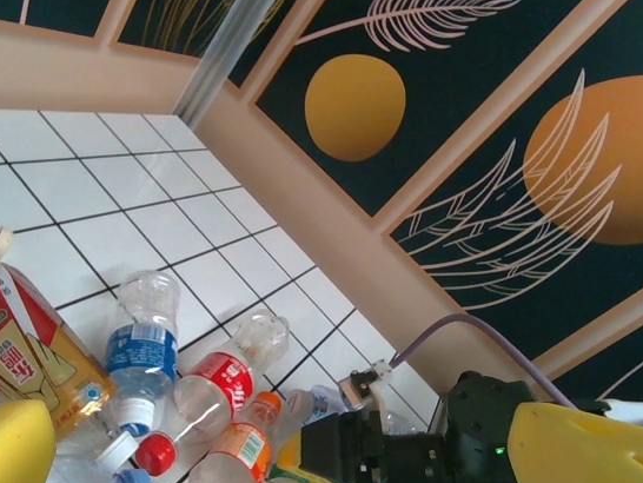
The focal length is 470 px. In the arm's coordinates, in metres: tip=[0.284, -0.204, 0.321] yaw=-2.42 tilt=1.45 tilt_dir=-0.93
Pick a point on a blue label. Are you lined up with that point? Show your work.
Blue label: pixel (141, 356)
Where the gripper would land if lowered vertically: below the image
Error right in the image ≈ 0.026 m
Error up in the image ≈ 0.221 m
Image right, in the arm's axes = (cos(yaw), sin(yaw)) = (cos(-2.42), sin(-2.42)) = (-0.751, -0.661)
Image up, in the arm's axes = (-sin(yaw), cos(yaw)) = (0.661, -0.751)
Move = error right × image right + error up × image up = 0.026 × (-0.751, -0.661) + 0.221 × (0.661, -0.751) = (0.127, -0.183) m
Goal = tip + move = (0.284, -0.204) + (0.127, -0.183) = (0.411, -0.387) m
Distance to move = √(0.127² + (-0.183)²) = 0.223 m
Lined up (within 0.02 m)? 0.223 ≥ 0.02, so no
